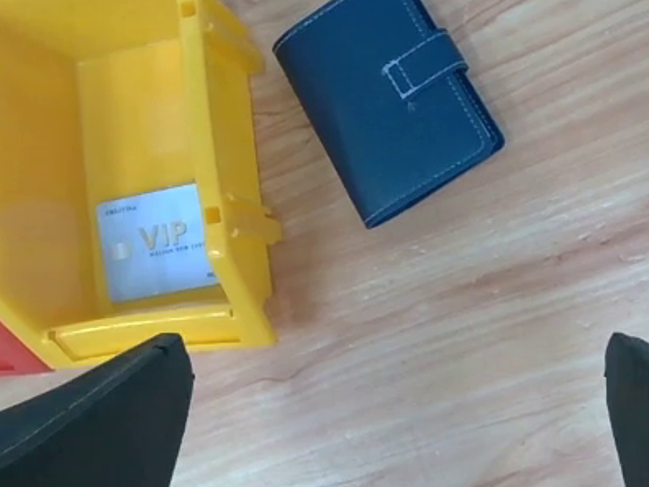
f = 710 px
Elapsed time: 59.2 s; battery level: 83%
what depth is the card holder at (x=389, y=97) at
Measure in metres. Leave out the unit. 0.333
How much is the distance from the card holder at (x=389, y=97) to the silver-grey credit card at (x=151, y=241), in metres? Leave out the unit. 0.146
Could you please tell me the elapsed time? The elapsed time is 59.2 s.
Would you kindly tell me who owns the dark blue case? I'm sorry, but I can't tell who owns it from the photo.
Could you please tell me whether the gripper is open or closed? It is open.
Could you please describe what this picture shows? A yellow plastic bin with a silver-grey card inside sits beside a dark blue wallet-like case on a wood-grain surface, with dark gripper fingers at the lower edges.
